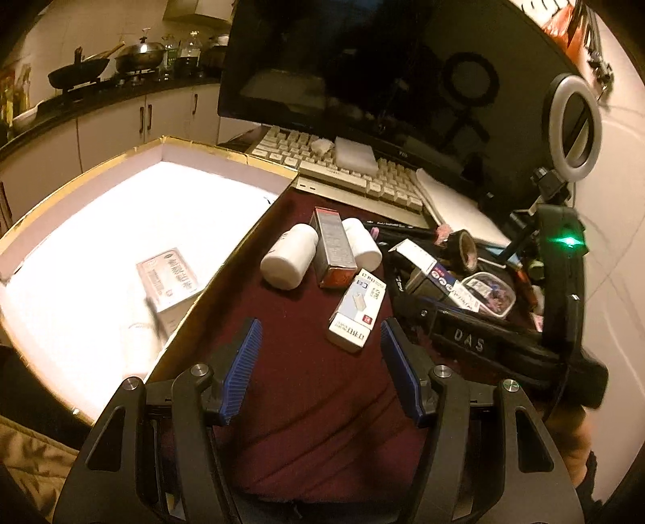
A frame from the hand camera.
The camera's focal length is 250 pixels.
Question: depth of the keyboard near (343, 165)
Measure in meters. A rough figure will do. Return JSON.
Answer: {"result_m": 0.36}

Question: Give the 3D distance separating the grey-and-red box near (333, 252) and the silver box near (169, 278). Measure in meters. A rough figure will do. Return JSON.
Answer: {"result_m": 0.14}

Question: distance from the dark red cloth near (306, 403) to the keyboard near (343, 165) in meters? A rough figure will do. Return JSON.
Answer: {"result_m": 0.33}

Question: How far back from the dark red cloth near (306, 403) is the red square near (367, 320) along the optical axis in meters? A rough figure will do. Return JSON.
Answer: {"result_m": 0.05}

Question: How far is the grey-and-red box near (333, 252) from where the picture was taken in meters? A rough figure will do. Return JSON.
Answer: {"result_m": 0.22}

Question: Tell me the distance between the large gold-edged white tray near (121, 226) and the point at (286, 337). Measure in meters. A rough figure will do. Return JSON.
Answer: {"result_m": 0.20}

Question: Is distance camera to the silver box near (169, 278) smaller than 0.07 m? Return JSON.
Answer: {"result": false}

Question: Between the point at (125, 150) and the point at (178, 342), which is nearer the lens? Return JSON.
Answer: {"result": "point at (178, 342)"}

